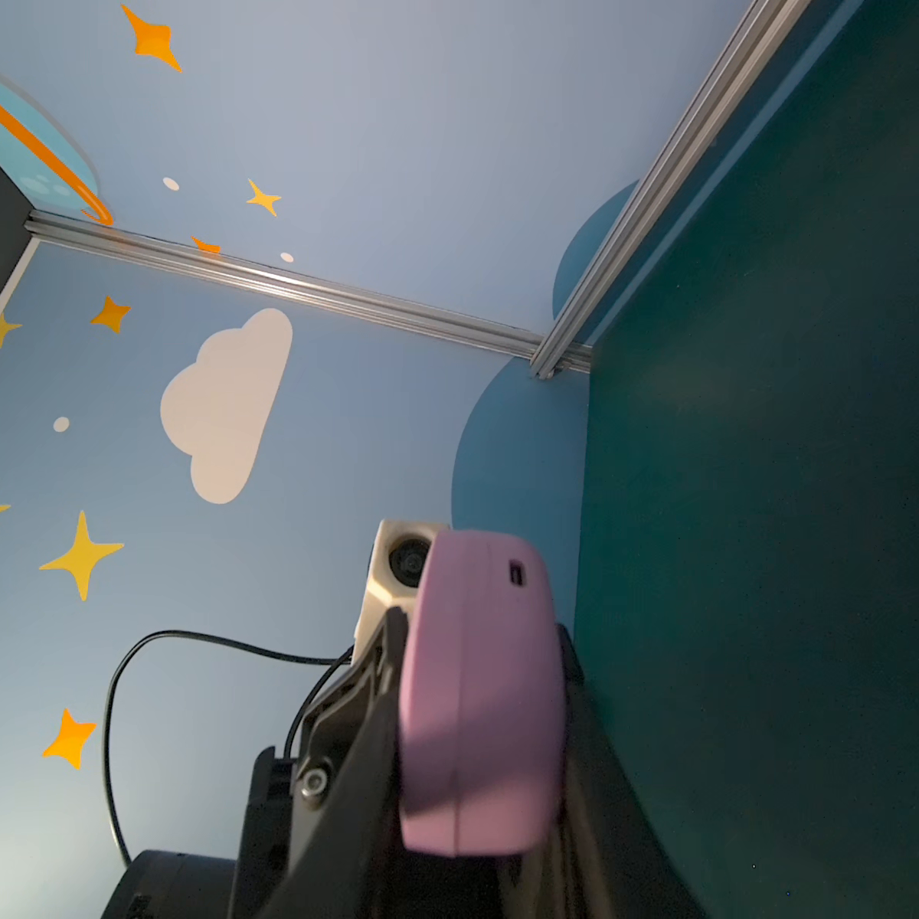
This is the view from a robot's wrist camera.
Grasp planning: width of the pink case near column 483, row 658 (mm)? Reply in plain English.
The width across the pink case near column 483, row 658 works out to 26 mm.
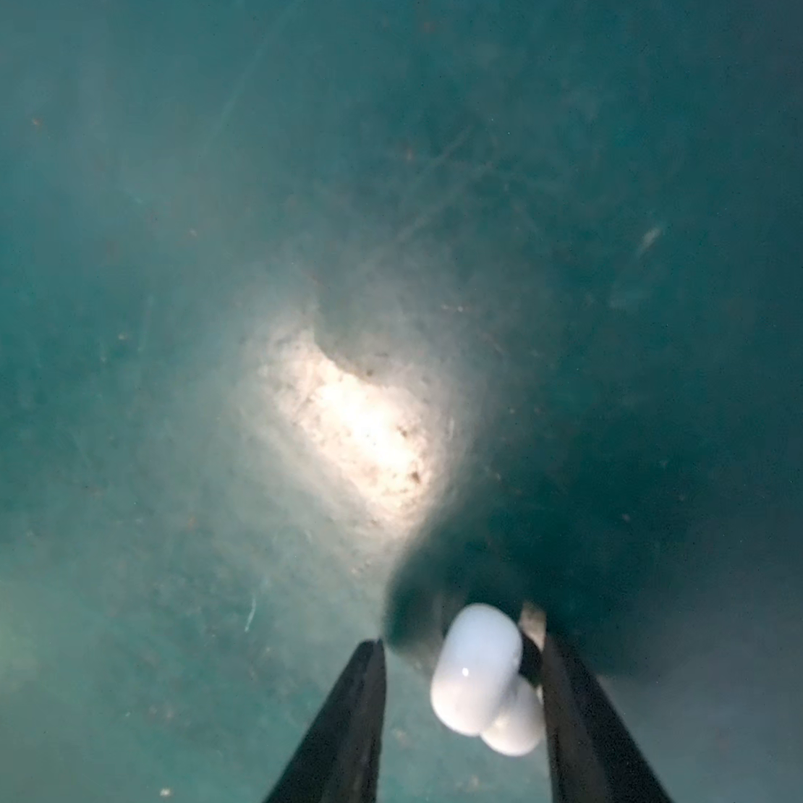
Grasp planning: width of the white earbud near column 484, row 699 (mm)? Reply in plain English.
The width across the white earbud near column 484, row 699 works out to 16 mm.
